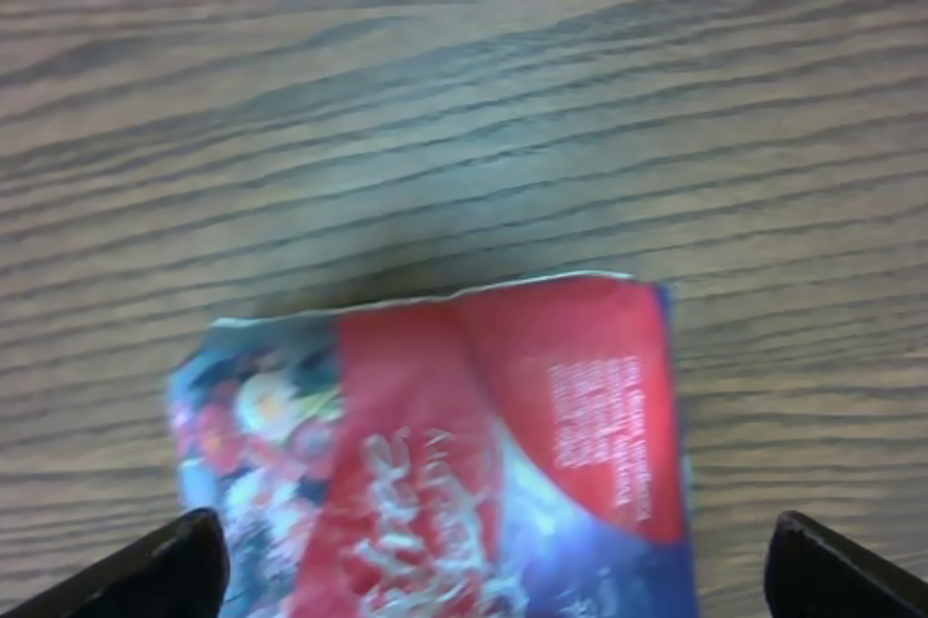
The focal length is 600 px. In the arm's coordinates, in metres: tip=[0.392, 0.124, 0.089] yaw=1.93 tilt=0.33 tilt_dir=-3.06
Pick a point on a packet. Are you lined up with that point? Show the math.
Packet: at (461, 478)
Going straight down, the gripper lands at: (478, 470)
Gap right in the picture ≈ -0.003 m
Gap up in the picture ≈ -0.002 m
Picture right, in the arm's axes = (cos(yaw), sin(yaw)) = (cos(1.93), sin(1.93)) = (-0.352, 0.936)
Picture up, in the arm's axes = (-sin(yaw), cos(yaw)) = (-0.936, -0.352)
Move = gap right × picture right + gap up × picture up = -0.003 × (-0.352, 0.936) + (-0.002) × (-0.936, -0.352) = (0.003, -0.002) m
New position = tip + move = (0.392, 0.124) + (0.003, -0.002) = (0.395, 0.122) m
Length of the move = √(0.003² + (-0.002)²) = 0.004 m
Lined up (within 0.02 m)? 0.004 < 0.02, so yes
